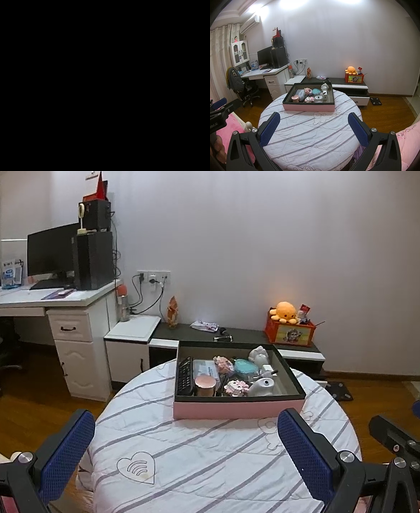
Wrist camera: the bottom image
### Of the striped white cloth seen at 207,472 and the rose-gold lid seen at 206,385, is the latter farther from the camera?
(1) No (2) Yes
(2)

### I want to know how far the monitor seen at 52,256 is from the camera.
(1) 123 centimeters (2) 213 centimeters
(1)

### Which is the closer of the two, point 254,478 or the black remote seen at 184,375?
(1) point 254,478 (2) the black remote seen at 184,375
(1)

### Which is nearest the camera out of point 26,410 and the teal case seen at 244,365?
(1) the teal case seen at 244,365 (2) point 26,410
(1)

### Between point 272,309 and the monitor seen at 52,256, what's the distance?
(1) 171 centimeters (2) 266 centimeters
(1)

